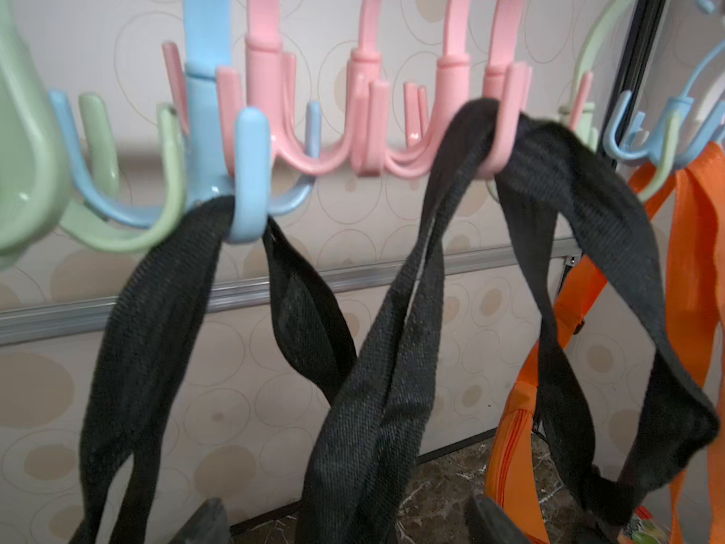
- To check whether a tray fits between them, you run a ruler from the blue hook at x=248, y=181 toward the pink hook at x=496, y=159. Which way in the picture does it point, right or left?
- right
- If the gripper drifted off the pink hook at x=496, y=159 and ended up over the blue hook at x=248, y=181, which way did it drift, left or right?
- left
